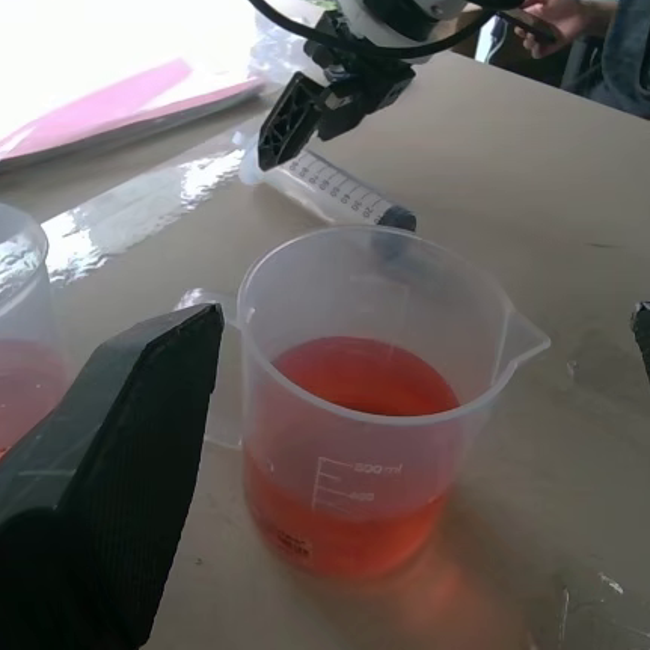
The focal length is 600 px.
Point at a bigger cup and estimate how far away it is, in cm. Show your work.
Position in the image: (385, 344)
Edge pixels: (259, 531), (437, 246)
Size in the image = √((437 - 259)² + (531 - 246)²) = 336 px
True size ≈ 12.6 cm
Distance from the camera = focal length · true size / size in the image = 600 · 12.6 / 336 = 22.5 cm
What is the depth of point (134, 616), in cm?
6.5
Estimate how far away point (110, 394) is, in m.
0.065
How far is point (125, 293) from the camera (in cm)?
32.2
